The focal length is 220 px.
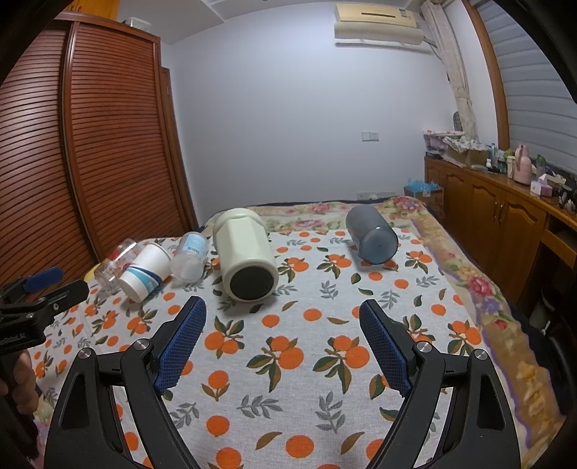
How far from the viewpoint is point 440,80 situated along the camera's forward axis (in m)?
1.368

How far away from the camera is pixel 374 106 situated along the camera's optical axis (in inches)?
66.75

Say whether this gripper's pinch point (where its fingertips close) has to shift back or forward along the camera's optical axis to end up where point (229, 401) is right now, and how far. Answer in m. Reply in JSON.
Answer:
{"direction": "forward", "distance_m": 0.024}

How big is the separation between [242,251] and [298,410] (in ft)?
0.589

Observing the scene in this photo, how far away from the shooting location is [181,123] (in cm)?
202.6

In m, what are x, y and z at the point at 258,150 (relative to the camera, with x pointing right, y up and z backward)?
(-0.240, 0.878, -2.078)

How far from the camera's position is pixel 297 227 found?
45.58 inches

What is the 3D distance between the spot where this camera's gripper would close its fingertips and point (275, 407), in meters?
0.105

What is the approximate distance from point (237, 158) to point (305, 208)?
45.50 inches

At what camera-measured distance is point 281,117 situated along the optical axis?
6.219ft

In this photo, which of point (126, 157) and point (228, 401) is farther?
point (126, 157)

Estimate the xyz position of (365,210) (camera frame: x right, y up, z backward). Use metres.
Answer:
(0.137, 0.048, -0.347)

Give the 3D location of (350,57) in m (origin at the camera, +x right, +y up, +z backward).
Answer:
(0.640, 1.712, -1.501)

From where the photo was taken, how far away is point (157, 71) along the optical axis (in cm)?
93.2

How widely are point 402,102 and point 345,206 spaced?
1.371 metres

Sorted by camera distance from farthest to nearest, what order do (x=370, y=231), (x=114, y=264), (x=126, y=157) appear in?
1. (x=126, y=157)
2. (x=114, y=264)
3. (x=370, y=231)

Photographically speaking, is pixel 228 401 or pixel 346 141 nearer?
pixel 228 401

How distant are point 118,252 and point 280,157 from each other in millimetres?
1952

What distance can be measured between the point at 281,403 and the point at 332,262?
0.227 m

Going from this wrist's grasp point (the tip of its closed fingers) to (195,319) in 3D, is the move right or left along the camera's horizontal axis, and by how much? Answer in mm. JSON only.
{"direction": "left", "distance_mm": 44}

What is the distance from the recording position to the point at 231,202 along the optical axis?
2.376m

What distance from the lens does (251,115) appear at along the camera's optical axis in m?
1.918

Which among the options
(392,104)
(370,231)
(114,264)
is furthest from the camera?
(392,104)

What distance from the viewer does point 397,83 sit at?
1.523 metres

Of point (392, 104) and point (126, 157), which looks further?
point (392, 104)

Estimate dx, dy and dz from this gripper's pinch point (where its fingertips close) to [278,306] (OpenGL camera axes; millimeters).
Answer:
(-6, -46, -135)

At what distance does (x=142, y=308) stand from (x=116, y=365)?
10.73 inches
